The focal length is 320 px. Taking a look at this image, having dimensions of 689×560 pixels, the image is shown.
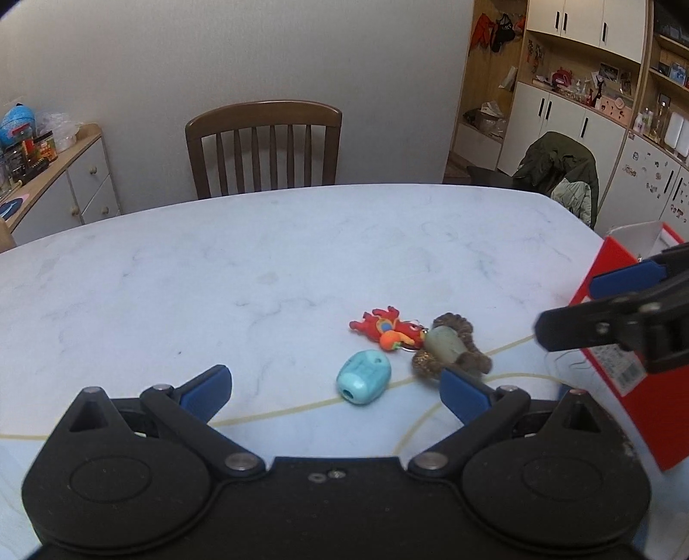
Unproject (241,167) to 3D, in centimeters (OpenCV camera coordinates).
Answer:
(-29.4, -38.0, 88.6)

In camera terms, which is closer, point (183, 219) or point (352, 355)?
point (352, 355)

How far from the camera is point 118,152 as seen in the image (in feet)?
2.533

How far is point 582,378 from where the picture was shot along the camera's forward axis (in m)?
0.219

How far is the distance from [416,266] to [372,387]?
157 mm

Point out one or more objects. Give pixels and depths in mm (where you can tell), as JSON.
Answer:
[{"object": "low cabinet", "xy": [64, 172]}, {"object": "pale green cylinder", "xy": [444, 345], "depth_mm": 212}, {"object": "red box", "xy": [662, 416]}, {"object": "blue bead", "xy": [364, 377], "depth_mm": 195}, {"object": "red toy", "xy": [385, 330], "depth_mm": 235}, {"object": "wooden chair", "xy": [264, 114], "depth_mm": 791}]

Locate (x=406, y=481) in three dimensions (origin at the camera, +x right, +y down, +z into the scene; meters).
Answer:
(0.013, 0.036, 0.053)

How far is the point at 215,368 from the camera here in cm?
13.8

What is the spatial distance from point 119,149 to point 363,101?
827mm

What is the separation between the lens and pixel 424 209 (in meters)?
0.401

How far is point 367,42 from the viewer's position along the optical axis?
800mm

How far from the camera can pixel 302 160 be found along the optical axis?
0.950 m

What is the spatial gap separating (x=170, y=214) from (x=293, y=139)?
0.638 metres

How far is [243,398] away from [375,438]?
3.55 inches

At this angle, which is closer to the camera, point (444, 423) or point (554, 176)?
point (444, 423)

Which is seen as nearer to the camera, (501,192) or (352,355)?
(352,355)

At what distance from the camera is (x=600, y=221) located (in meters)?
1.488

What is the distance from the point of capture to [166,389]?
97 millimetres
